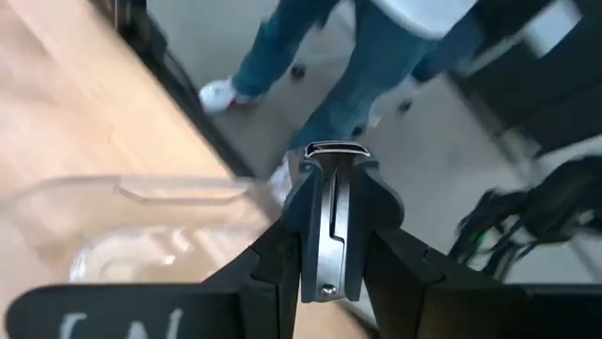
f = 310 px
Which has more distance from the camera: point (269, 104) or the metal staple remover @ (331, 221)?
Point (269, 104), by depth.

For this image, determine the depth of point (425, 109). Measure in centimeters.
Close to 176.4 cm.

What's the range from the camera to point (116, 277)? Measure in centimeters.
Its depth is about 23.1 cm.

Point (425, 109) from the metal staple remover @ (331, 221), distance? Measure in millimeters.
About 1854 mm apart.

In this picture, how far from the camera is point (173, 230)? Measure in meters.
Approximately 0.259 m.

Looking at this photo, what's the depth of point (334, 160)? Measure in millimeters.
About 88 mm from the camera.

